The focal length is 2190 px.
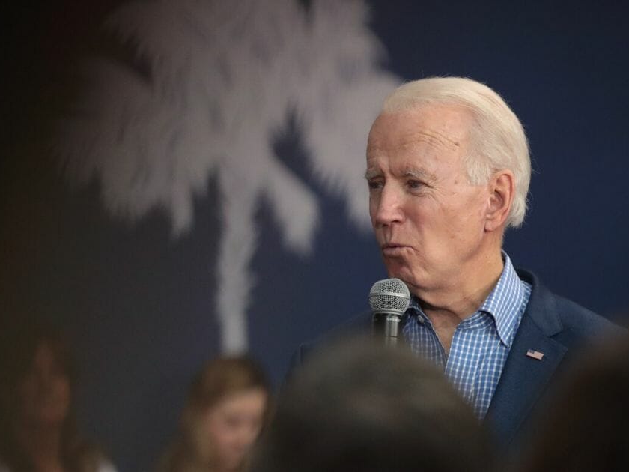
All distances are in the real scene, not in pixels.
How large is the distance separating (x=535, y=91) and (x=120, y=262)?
1.64m

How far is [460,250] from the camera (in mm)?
5340

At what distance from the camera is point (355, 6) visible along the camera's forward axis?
8.27 metres

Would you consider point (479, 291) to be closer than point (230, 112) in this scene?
Yes

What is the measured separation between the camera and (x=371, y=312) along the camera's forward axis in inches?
210

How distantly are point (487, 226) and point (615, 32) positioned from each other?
2679mm

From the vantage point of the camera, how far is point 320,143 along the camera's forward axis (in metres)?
8.20

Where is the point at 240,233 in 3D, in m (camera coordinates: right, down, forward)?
(-0.27, -0.01, 8.11)

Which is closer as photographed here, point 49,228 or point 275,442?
point 275,442

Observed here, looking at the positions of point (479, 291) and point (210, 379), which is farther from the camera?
point (210, 379)

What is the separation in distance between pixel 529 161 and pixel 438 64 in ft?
8.54

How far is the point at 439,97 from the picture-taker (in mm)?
5354

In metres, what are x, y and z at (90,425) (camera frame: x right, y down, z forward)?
(-0.79, 0.67, 7.74)

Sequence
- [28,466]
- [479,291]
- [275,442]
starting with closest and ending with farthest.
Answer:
[275,442] → [479,291] → [28,466]

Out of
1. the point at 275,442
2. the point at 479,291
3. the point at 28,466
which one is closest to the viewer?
the point at 275,442

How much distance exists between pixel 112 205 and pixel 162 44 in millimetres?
639

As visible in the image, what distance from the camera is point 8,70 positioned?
7969 mm

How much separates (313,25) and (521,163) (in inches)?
113

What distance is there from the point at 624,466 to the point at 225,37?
6831 mm

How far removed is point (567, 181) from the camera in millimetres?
7932

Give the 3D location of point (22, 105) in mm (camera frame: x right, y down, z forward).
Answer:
(-1070, -478, 7997)

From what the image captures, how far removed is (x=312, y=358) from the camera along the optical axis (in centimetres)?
194

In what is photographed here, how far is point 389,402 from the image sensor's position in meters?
1.64
